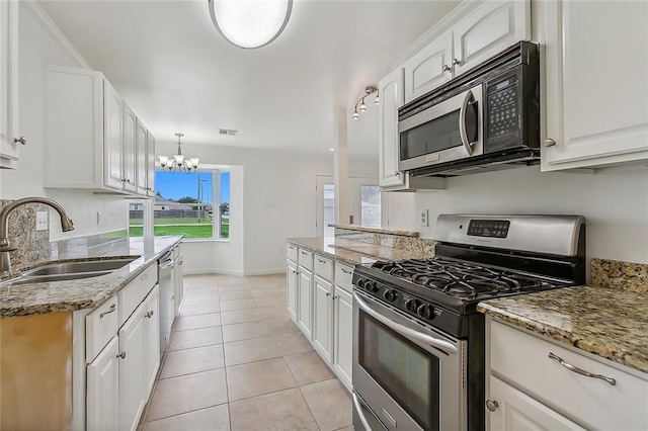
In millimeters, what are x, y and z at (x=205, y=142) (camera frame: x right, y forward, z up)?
(-2061, 5199, 1272)

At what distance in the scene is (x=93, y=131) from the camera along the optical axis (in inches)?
82.0

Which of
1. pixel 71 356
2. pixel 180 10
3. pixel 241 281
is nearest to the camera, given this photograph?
pixel 71 356

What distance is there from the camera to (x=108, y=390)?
3.94 feet

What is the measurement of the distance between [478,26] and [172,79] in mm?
2566

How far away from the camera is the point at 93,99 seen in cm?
208

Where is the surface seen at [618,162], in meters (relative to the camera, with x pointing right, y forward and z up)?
(0.99, 1.01, 0.18)

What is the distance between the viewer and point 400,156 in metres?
1.92

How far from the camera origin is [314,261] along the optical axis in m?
2.48

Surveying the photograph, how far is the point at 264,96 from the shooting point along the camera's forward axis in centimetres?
320

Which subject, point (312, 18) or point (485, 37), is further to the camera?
point (312, 18)

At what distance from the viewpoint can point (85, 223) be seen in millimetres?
2652

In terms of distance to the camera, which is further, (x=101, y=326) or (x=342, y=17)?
(x=342, y=17)

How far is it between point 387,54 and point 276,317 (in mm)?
2917

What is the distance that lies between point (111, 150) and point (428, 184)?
7.59 ft

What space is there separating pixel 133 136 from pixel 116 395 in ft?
7.86

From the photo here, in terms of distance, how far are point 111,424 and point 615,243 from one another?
7.11 ft

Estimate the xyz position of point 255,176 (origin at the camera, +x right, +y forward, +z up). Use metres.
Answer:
(-1.32, 5.80, 0.75)

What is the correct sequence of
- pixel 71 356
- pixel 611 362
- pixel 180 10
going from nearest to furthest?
pixel 611 362 < pixel 71 356 < pixel 180 10

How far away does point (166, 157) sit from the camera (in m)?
4.79

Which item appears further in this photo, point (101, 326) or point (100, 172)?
point (100, 172)

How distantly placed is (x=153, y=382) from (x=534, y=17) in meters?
2.89

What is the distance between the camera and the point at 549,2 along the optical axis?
1149 millimetres
